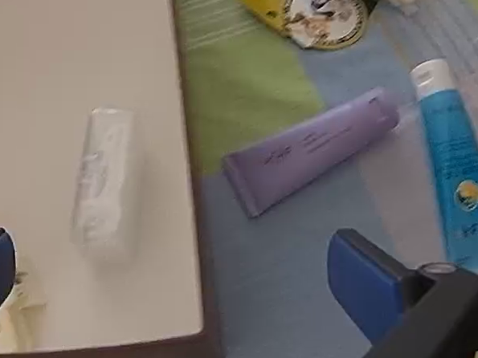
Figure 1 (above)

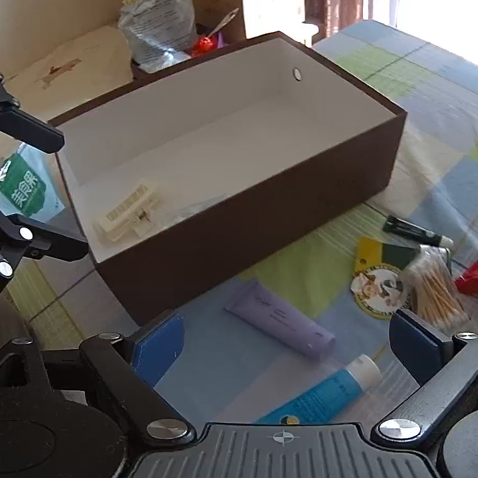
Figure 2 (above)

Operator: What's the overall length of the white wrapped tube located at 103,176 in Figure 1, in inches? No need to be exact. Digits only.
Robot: 4
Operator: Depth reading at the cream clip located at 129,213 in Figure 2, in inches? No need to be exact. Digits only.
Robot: 17
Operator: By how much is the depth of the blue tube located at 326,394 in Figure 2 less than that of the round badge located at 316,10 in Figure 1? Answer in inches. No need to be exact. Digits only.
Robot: 5
